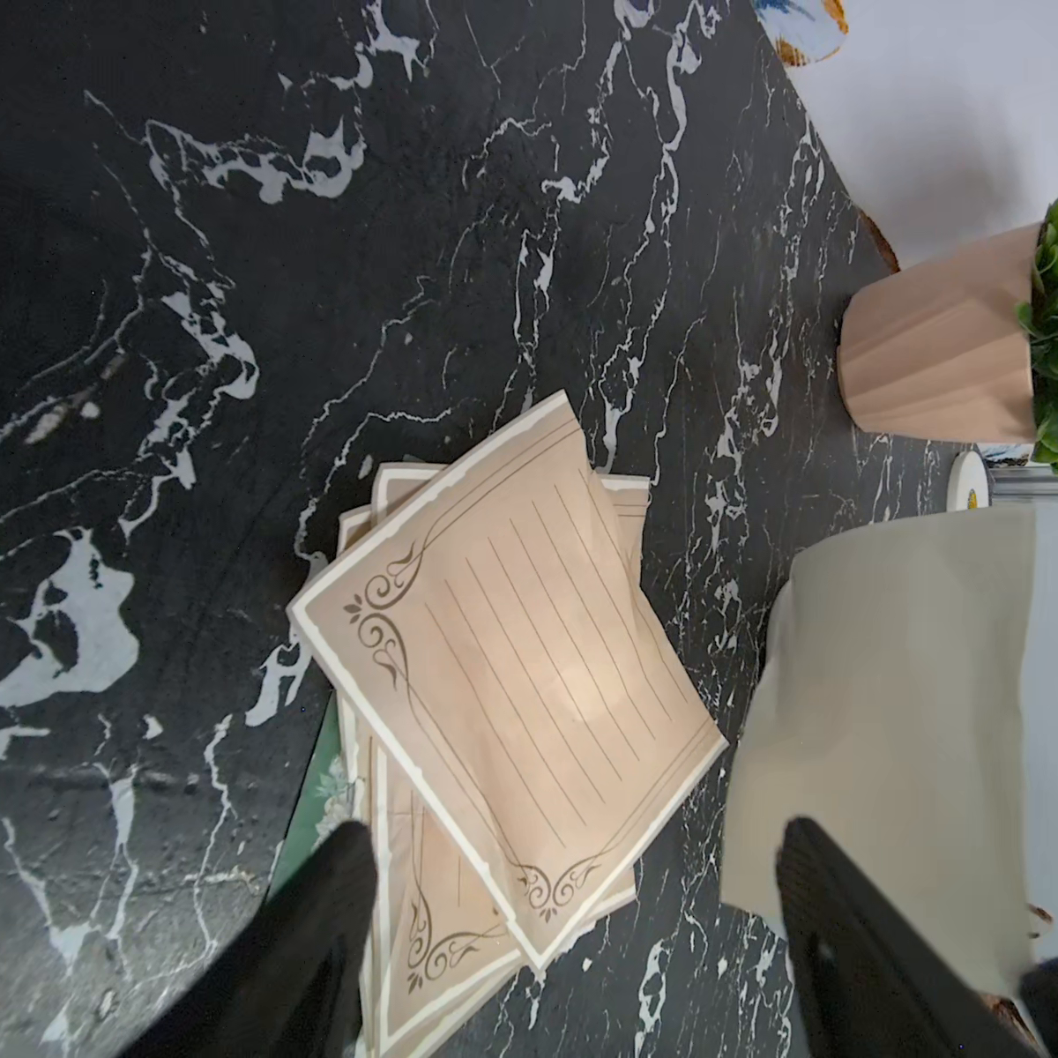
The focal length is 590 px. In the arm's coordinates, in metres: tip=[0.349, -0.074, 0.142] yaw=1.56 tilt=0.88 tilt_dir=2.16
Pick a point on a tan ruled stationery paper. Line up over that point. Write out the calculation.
Tan ruled stationery paper: at (489, 641)
Going straight down, the gripper lands at: (293, 682)
Offset right in the picture ≈ 0.057 m
Offset up in the picture ≈ 0.008 m
Picture right, in the arm's axes = (cos(yaw), sin(yaw)) = (cos(1.56), sin(1.56)) = (0.011, 1.000)
Picture up, in the arm's axes = (-sin(yaw), cos(yaw)) = (-1.000, 0.011)
Move = offset right × picture right + offset up × picture up = 0.057 × (0.011, 1.000) + 0.008 × (-1.000, 0.011) = (-0.007, 0.057) m
New position = tip + move = (0.349, -0.074) + (-0.007, 0.057) = (0.342, -0.017) m
Distance to move = √((-0.007)² + 0.057²) = 0.057 m
Lined up already (within 0.02 m)? 0.057 ≥ 0.02, so no
